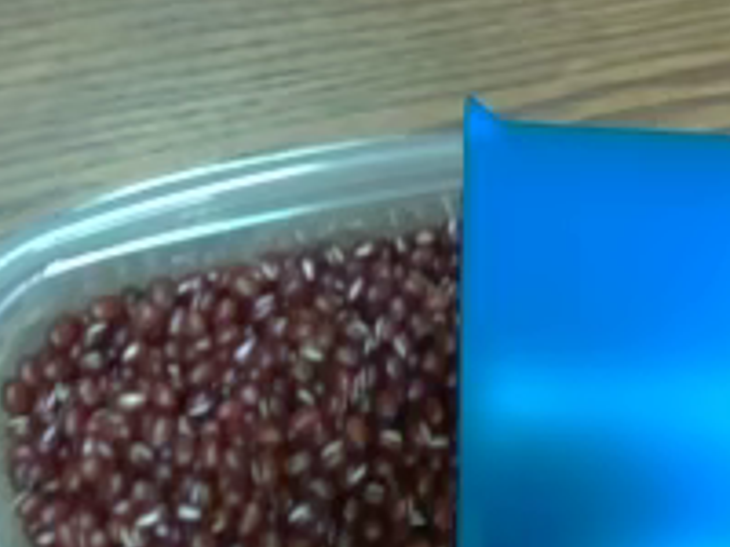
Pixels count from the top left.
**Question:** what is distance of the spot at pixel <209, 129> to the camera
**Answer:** ~0.322 metres

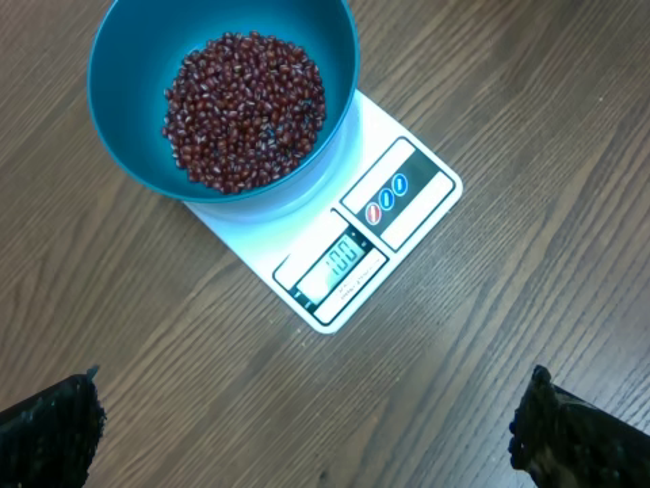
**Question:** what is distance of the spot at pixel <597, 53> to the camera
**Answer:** ~0.341 metres

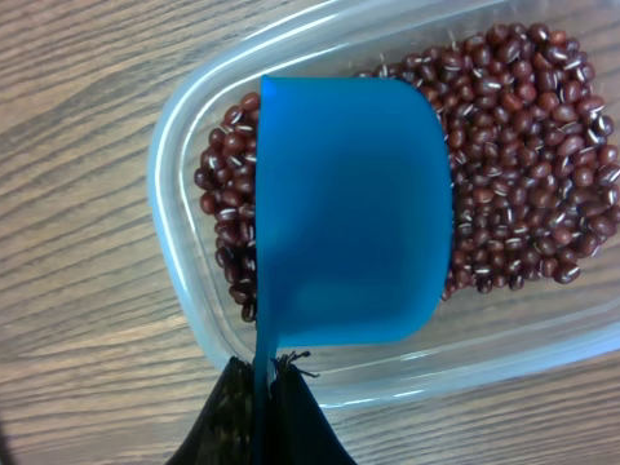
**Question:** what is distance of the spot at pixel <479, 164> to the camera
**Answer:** ~0.156 metres

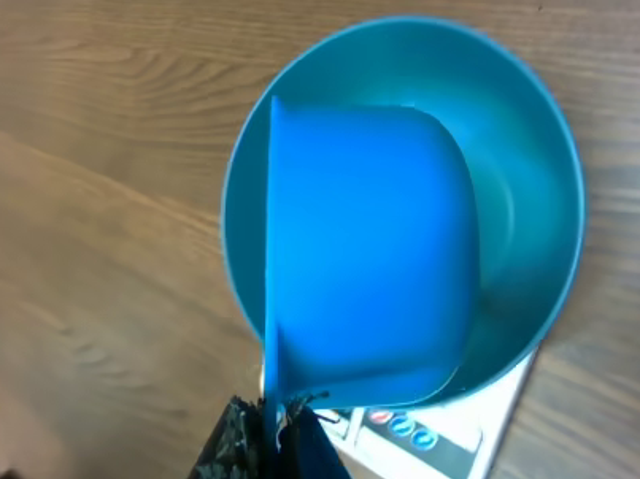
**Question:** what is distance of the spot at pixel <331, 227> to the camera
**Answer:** ~0.092 metres

